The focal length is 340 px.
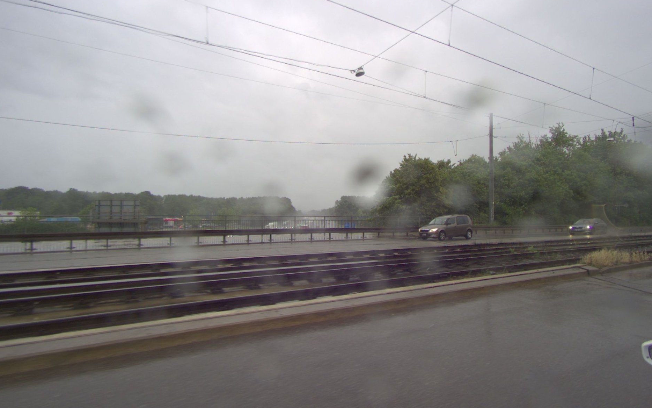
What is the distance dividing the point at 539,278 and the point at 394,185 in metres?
29.8

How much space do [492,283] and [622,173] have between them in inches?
2917

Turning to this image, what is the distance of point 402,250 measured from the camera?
1091 cm

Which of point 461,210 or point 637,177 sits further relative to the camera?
point 637,177

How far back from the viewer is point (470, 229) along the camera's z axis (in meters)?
23.4

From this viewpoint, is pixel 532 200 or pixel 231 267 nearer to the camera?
pixel 231 267

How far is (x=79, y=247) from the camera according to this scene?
47.1 feet

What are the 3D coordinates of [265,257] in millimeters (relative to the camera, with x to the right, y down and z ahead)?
(-1816, 1532, 10234)

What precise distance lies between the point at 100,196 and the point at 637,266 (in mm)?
42302

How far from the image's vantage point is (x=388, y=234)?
2339 centimetres

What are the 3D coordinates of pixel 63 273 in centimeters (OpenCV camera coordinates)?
(-595, 151, 776)

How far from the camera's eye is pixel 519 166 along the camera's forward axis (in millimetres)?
42265

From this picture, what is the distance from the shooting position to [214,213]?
2147 cm

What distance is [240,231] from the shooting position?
61.1 feet

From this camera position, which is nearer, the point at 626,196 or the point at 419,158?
the point at 419,158

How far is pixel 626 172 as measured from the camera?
207ft

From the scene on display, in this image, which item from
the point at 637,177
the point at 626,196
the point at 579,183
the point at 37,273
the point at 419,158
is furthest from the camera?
the point at 637,177

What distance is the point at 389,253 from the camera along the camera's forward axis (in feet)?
35.1

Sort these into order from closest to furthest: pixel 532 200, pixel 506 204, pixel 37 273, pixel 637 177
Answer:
pixel 37 273 < pixel 506 204 < pixel 532 200 < pixel 637 177

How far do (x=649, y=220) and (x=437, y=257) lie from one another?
3203 inches

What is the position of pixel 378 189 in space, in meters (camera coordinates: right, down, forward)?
(5.94, -1.56, 38.71)

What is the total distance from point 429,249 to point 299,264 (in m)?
5.38

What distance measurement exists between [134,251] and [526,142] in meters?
63.1
